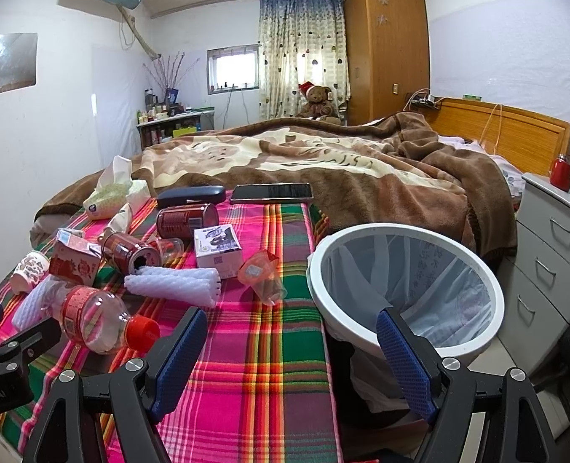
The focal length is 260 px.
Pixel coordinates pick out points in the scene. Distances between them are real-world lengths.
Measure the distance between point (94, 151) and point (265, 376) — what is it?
7.047 feet

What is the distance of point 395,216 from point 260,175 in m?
0.386

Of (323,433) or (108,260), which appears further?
(108,260)

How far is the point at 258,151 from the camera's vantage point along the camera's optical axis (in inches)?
47.04

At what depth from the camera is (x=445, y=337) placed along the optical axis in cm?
29.1

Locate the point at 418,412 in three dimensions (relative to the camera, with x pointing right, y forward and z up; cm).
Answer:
(4.3, 5.9, -5.7)

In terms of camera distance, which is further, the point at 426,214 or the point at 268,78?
the point at 268,78

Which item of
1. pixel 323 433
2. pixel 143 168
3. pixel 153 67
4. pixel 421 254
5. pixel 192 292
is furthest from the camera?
pixel 153 67

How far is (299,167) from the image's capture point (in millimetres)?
816

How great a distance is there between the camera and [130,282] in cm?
23.6

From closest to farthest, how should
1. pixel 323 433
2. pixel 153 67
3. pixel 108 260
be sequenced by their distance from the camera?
pixel 323 433 → pixel 108 260 → pixel 153 67

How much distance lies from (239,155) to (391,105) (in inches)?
55.68

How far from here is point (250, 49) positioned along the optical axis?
2269 mm

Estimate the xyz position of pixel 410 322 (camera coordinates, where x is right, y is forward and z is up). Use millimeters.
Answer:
(203, 368, -146)

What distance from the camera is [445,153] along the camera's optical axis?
2.785ft

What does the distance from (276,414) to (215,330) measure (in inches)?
3.96

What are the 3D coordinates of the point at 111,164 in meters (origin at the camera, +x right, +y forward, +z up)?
(-0.365, 0.445, 0.144)

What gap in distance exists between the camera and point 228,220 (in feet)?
1.381

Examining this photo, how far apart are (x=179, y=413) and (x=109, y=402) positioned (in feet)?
0.402

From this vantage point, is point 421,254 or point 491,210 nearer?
point 421,254

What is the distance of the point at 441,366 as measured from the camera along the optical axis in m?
0.065

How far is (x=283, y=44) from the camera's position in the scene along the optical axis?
2.169 metres

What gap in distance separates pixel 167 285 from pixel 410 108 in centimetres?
208.6
